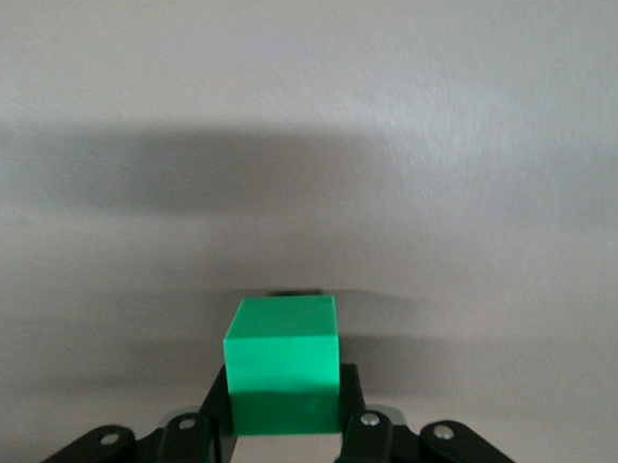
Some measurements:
[INFO] closer to viewer pixel (340, 67) vs pixel (420, 362): pixel (340, 67)
[INFO] larger camera distance pixel (241, 323) or pixel (543, 272): pixel (543, 272)
[INFO] pixel (430, 26) vs pixel (590, 454) nearer: pixel (430, 26)
